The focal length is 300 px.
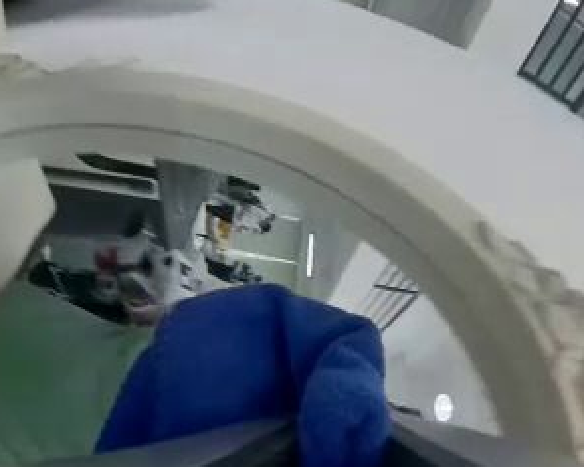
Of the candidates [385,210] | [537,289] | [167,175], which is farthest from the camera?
[167,175]

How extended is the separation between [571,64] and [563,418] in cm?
334.2

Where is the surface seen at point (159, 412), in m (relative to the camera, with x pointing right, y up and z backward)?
(-0.054, -0.068, -0.103)

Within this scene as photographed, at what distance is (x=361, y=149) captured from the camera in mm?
229

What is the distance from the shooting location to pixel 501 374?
5.97 inches

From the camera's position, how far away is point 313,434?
76 millimetres

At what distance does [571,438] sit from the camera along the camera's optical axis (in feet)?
0.318

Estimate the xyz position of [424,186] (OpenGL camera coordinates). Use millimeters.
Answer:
(100, 37, -212)

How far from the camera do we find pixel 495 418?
147 mm

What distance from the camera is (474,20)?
5.779ft

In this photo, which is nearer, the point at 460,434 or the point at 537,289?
the point at 460,434

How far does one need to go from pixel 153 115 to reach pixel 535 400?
35.5 centimetres

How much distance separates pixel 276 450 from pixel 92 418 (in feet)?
1.755

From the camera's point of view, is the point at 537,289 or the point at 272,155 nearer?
the point at 537,289

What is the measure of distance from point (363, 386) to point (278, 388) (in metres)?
0.036

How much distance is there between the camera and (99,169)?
2.584ft

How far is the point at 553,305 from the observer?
0.144m

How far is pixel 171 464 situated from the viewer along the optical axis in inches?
2.45

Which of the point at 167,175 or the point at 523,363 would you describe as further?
the point at 167,175

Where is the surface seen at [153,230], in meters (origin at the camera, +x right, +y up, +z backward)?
(-0.448, 0.014, -0.947)

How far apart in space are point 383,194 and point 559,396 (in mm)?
181

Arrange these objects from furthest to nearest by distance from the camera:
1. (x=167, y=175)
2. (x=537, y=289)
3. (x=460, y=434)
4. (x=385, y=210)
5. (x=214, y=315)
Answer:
(x=167, y=175) → (x=385, y=210) → (x=537, y=289) → (x=214, y=315) → (x=460, y=434)

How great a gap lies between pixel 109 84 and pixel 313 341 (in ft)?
0.885
